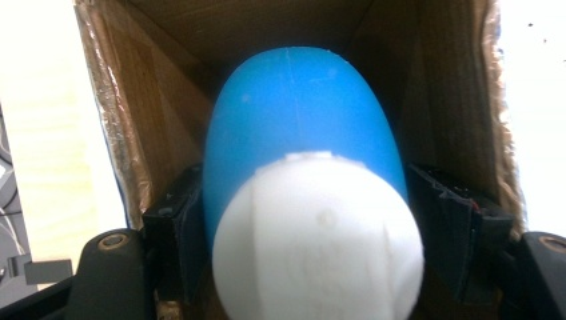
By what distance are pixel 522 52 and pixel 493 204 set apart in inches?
9.16

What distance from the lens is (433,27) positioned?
88 millimetres

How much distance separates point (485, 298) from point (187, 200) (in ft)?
0.25

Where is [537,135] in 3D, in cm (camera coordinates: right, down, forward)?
(20.1, -2.0, 22.8)

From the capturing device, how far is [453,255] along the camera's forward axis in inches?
2.81

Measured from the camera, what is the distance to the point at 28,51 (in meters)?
0.26

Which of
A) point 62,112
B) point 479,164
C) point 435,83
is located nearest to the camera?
point 479,164

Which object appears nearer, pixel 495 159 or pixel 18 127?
pixel 495 159

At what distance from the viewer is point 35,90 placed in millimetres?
262

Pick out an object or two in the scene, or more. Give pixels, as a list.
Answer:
- blue bottle (301, 120)
- white cap (318, 234)

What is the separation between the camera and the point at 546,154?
22.8 centimetres

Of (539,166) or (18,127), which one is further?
(18,127)

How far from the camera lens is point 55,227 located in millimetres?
270

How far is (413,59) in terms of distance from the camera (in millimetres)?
104

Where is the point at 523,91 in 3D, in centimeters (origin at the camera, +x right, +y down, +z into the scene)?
(19.0, -5.5, 22.6)

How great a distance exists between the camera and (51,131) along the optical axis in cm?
26.4

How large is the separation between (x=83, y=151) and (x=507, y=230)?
307 mm

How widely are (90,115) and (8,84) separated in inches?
3.64
